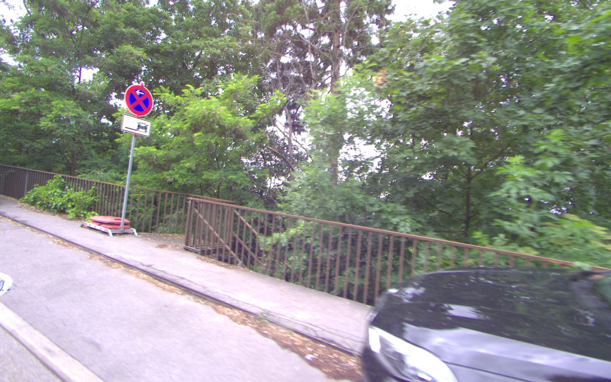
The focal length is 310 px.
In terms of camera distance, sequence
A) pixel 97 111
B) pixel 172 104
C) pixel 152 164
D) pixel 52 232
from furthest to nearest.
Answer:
pixel 97 111 > pixel 172 104 > pixel 152 164 > pixel 52 232

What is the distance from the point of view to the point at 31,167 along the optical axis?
1058 centimetres

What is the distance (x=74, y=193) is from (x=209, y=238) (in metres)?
4.53

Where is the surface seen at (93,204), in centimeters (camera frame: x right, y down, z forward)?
(-523, 12, 768)

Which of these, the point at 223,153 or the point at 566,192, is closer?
the point at 566,192

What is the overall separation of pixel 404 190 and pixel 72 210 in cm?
755

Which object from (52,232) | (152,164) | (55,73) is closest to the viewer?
(52,232)

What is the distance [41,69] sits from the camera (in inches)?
362

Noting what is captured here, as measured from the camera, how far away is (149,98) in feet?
21.2

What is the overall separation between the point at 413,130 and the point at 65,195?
8.39m

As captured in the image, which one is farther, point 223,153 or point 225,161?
point 225,161

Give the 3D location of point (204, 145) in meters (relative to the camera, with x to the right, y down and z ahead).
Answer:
(-2.36, -1.21, 7.25)

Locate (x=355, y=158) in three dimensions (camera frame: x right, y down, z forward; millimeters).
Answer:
(894, -721, 5712)

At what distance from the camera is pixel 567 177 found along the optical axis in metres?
3.94

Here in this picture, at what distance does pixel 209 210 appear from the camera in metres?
6.47

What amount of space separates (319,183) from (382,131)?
204 centimetres

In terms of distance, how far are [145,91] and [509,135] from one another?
22.3 feet

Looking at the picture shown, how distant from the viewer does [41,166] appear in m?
11.2

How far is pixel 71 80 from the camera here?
1020 cm

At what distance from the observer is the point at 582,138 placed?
18.1 ft

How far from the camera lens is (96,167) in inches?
444

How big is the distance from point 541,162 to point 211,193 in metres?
8.84

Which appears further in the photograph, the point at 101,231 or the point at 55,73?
the point at 55,73
